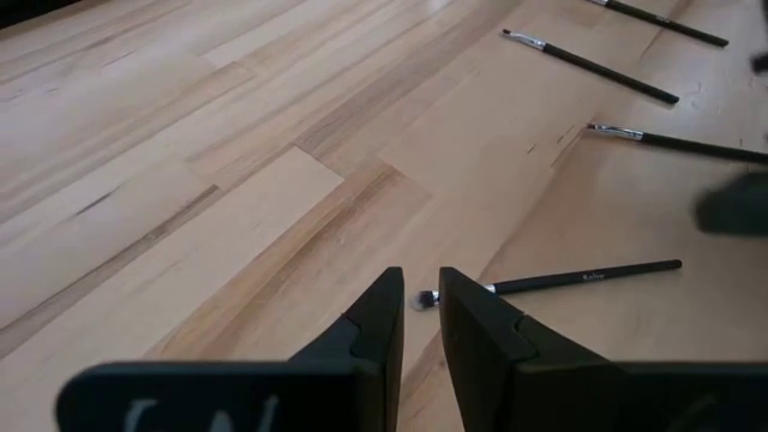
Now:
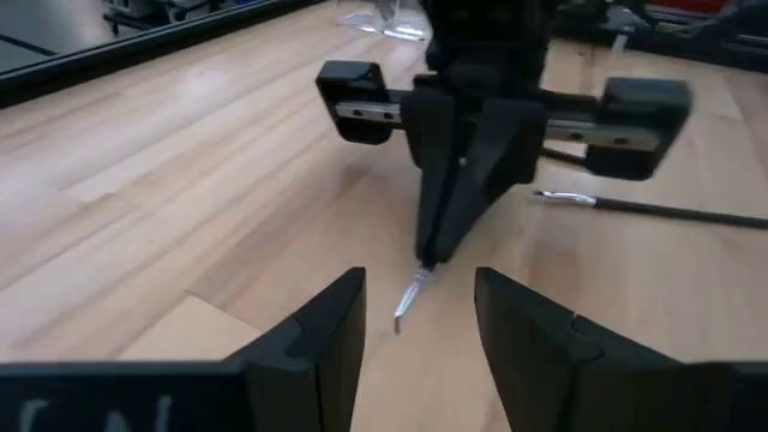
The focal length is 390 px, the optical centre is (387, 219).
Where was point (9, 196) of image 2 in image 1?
[163, 55]
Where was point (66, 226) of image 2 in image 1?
[204, 84]
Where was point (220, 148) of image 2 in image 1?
[316, 33]
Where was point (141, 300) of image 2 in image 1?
[260, 145]
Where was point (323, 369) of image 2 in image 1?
on the gripper
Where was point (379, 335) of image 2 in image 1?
[425, 196]
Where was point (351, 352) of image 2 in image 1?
on the gripper
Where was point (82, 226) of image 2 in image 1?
[215, 85]
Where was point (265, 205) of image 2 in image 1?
[351, 88]
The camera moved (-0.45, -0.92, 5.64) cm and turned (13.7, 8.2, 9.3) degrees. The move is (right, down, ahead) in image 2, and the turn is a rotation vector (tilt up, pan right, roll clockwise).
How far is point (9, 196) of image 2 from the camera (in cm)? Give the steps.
Match in image 1: (163, 55)
Lens distortion: small
Without the rotation = (163, 55) rotated by (-13.7, -8.2, -9.3) degrees = (81, 189)
Disparity in x = 81 - 9 = 72 px
Pixels from centre = 81 - 387 = -306 px
Depth = (focal length · move right - pixels from centre · move ahead) / disparity = (390 · (-0.45) - (-306) · 5.64) / 72 = (-175.5 - (-1725.84)) / 72 = 1550.34 / 72 = 21.5 cm
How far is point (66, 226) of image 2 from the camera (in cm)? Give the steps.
Match in image 1: (204, 84)
Lens distortion: small
Without the rotation = (204, 84) rotated by (-13.7, -8.2, -9.3) degrees = (128, 212)
Disparity in x = 128 - 66 = 62 px
Pixels from centre = 128 - 387 = -259 px
Depth = (focal length · move right - pixels from centre · move ahead) / disparity = (390 · (-0.45) - (-259) · 5.64) / 62 = (-175.5 - (-1460.76)) / 62 = 1285.26 / 62 = 20.7 cm
